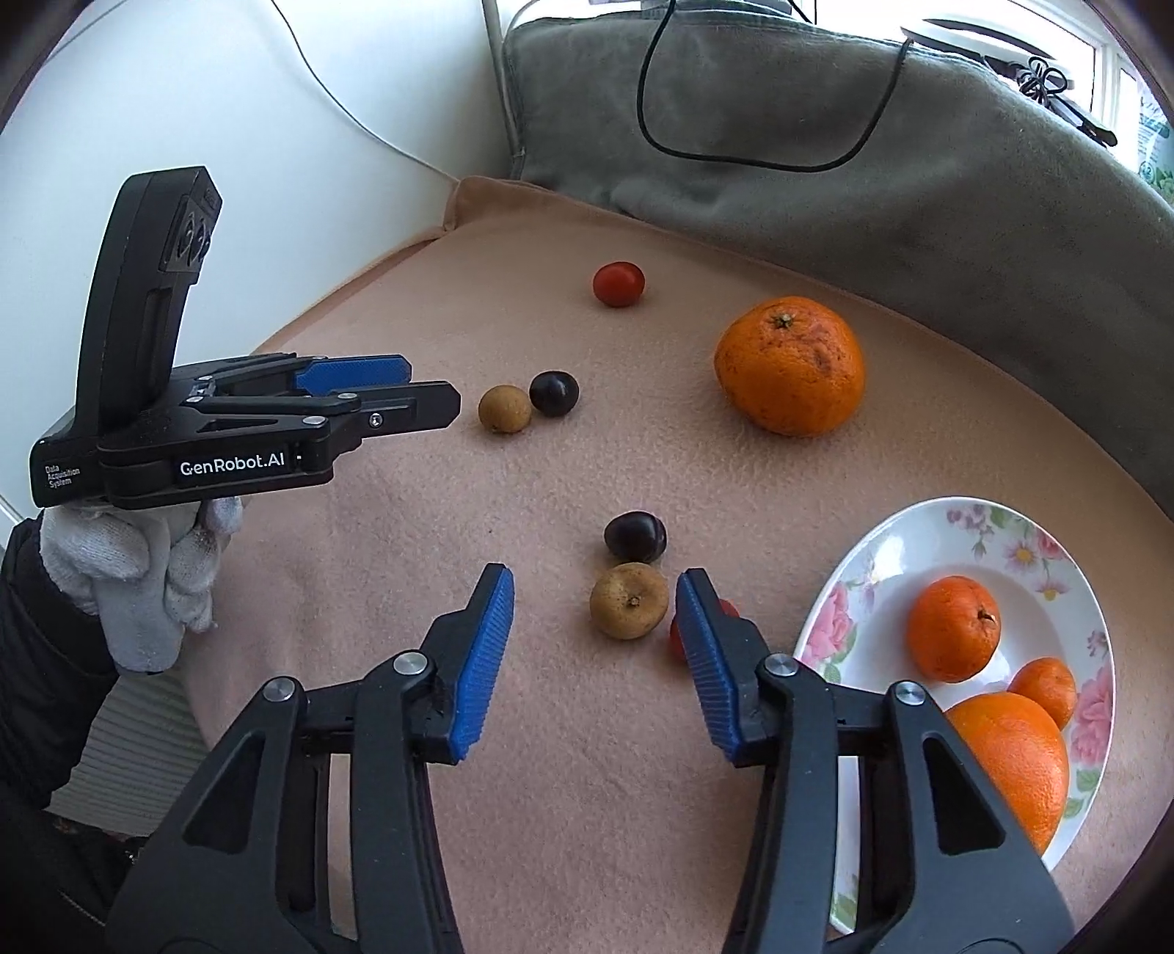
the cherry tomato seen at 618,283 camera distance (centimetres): 27.0
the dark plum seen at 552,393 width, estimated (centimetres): 2.6
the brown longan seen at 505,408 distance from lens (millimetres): 219
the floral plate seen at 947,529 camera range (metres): 0.140
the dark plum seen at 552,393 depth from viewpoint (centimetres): 22.4
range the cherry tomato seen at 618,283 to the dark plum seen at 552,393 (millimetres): 99
